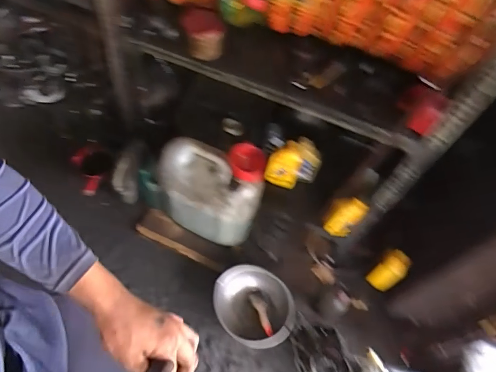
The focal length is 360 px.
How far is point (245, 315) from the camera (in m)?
1.323
